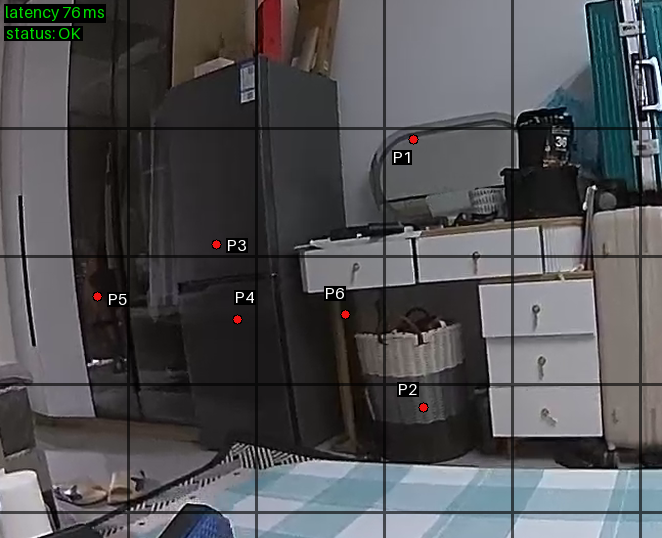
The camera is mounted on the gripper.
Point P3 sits 232 cm from the camera.
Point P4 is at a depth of 228 cm.
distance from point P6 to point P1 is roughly 70 cm
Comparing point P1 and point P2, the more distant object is point P1.
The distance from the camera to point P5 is 287 cm.
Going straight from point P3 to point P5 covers 91 cm.
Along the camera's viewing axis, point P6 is 226 cm out.
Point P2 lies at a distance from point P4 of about 76 cm.
